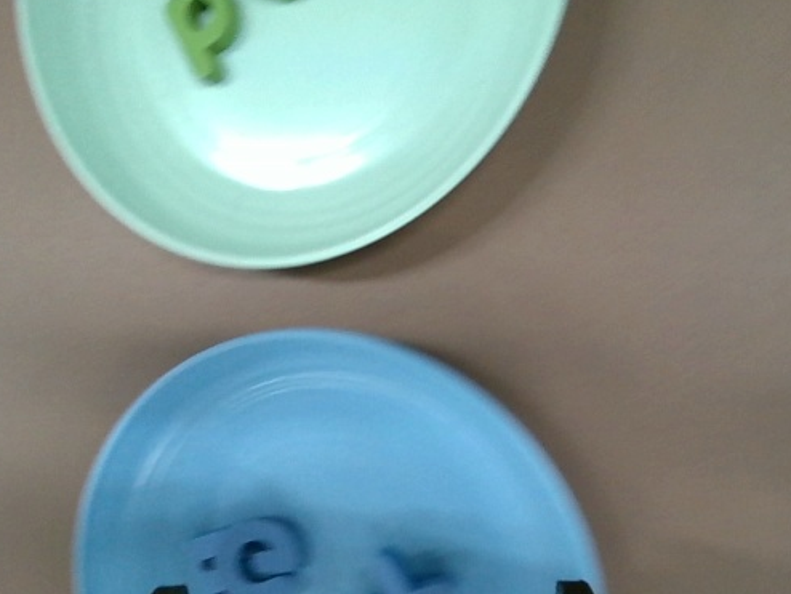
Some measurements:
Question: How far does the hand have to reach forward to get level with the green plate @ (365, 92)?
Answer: 7.4 centimetres in the pointing direction.

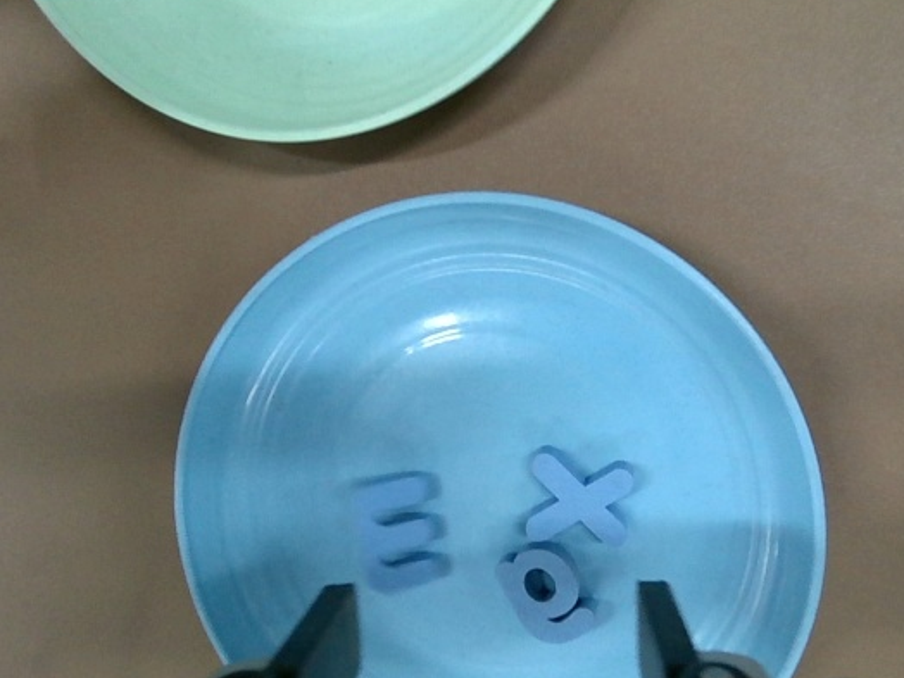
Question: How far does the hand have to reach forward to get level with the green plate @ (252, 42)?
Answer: 5.6 centimetres in the pointing direction.

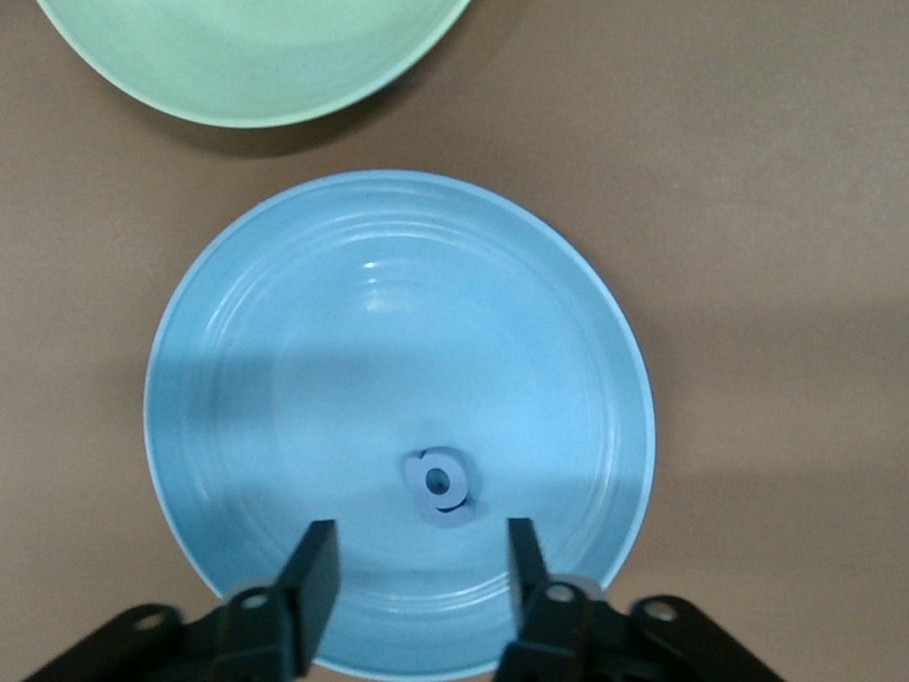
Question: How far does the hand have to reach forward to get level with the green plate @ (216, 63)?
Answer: 6.7 centimetres in the pointing direction.

